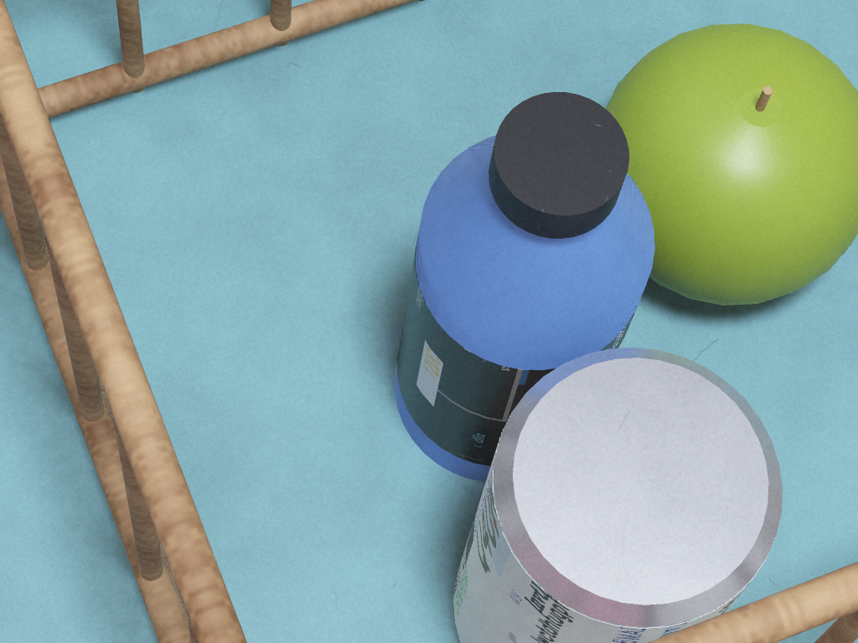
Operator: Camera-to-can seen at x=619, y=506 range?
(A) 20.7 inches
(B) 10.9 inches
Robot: A
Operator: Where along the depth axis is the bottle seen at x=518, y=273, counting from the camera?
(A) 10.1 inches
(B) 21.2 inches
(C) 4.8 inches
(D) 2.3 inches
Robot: B
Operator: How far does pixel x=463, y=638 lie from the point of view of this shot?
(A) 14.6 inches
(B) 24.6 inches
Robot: B
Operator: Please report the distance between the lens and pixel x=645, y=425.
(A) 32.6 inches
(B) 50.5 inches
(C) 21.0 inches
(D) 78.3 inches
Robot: C
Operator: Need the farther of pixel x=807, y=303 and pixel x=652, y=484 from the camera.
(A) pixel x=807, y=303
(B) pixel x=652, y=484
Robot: A
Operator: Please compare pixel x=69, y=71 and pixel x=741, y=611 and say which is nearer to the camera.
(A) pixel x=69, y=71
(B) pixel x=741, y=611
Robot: B
